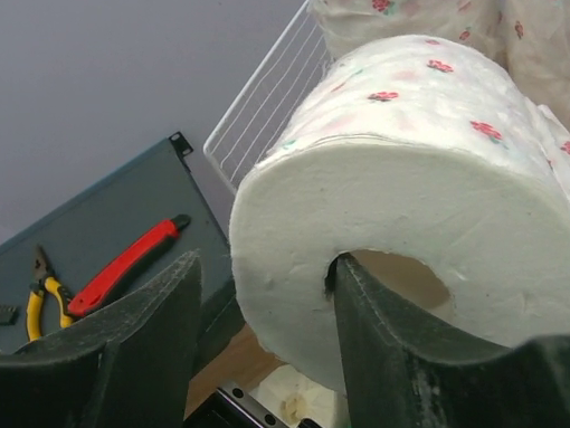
How far off is the spot at (533, 37) from whoever took this picture in mm? Roughly is fine.
Answer: 222 mm or so.
How much distance separates the camera from the spot at (265, 123) in mm? Roughly is fine.
Answer: 329 mm.
distance camera the spot at (212, 182)
Give it in mm. Roughly is fine.
Answer: Approximately 700 mm.
